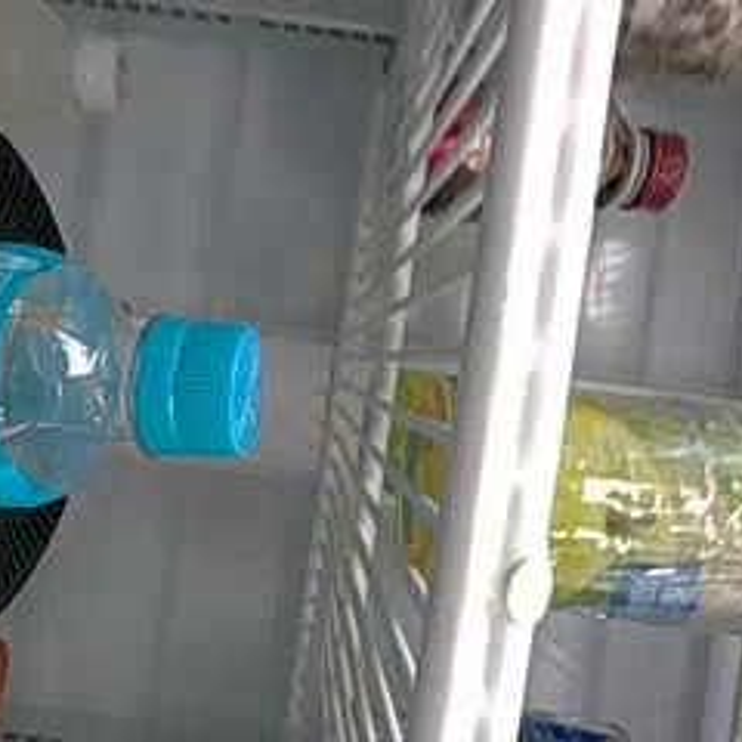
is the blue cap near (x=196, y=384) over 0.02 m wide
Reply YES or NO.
YES
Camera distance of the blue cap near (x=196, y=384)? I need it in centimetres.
around 14.5 cm
